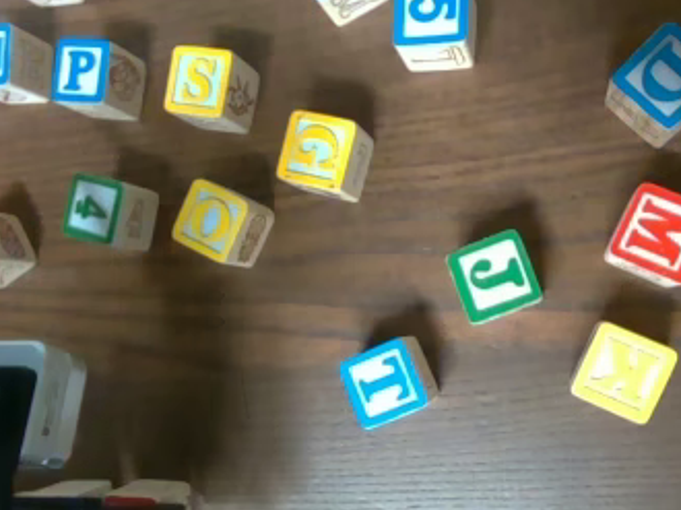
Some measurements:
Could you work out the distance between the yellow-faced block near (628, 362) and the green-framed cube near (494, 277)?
59 mm
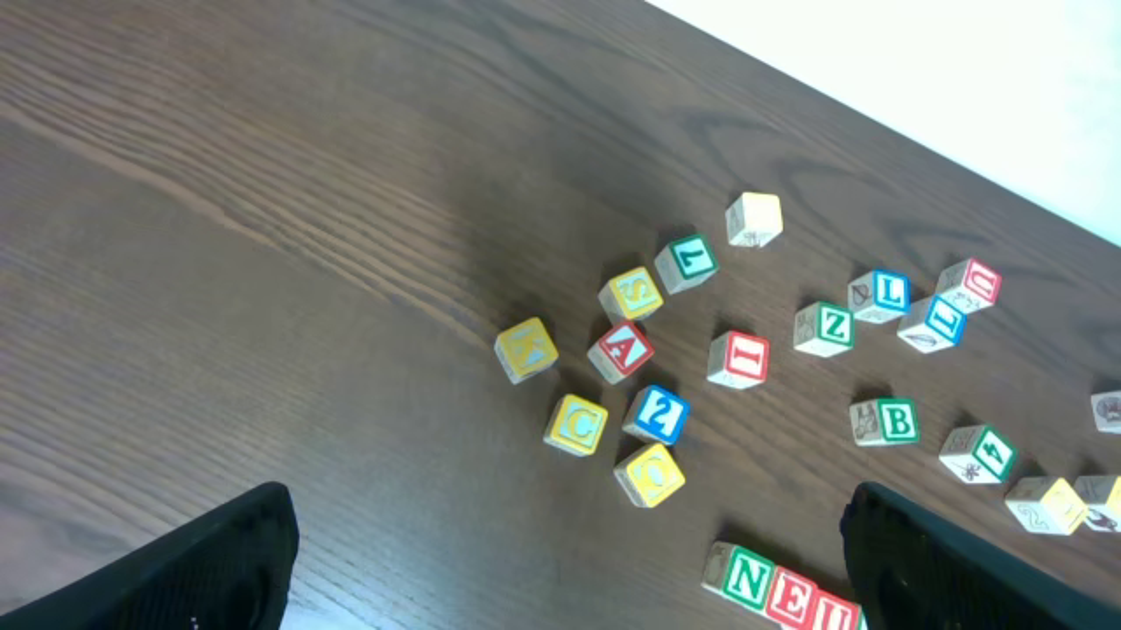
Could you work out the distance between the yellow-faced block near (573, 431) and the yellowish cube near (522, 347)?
62 mm
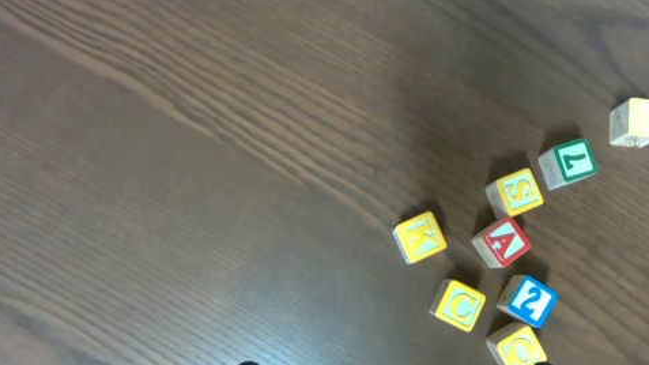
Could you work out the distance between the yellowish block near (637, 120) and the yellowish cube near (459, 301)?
205 mm
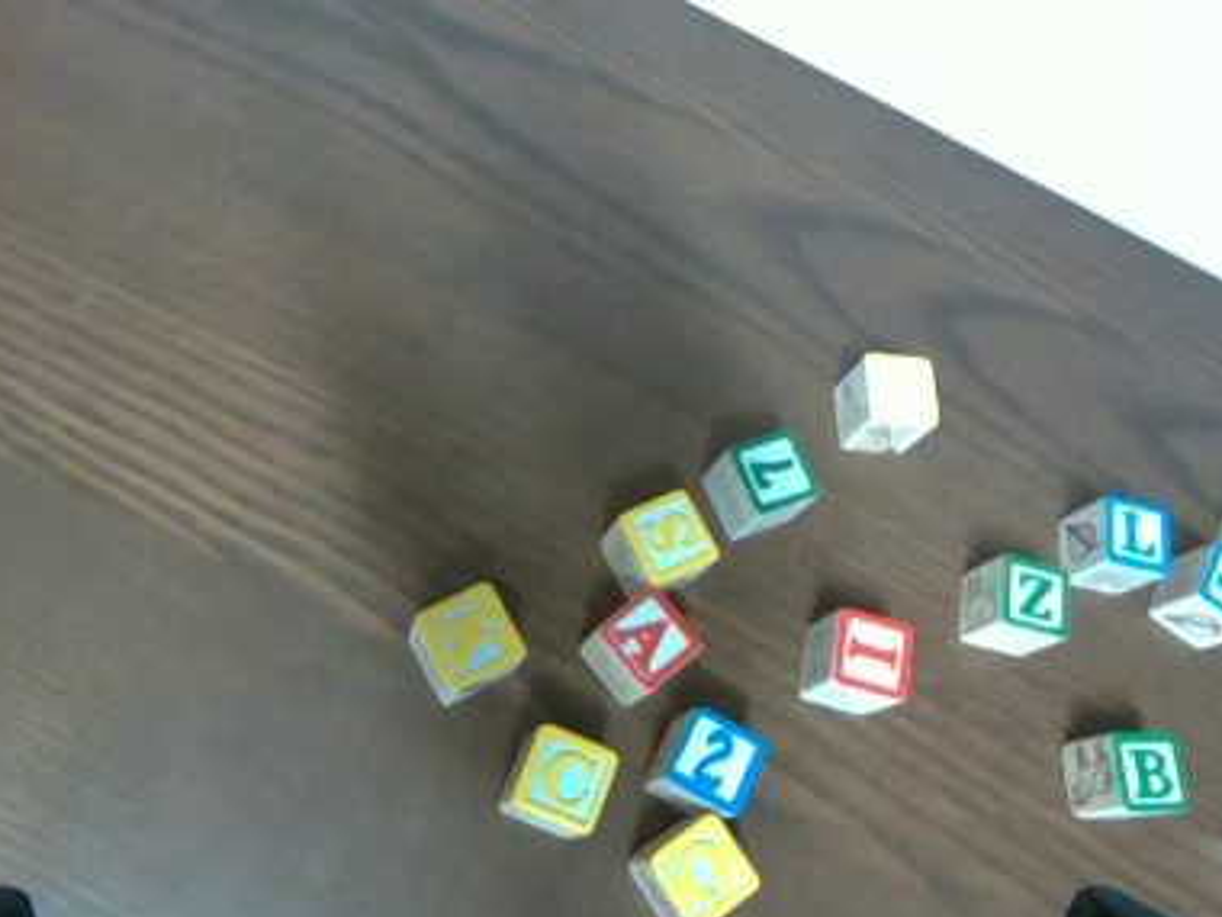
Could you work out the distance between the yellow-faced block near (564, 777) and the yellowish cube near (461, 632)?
61 mm
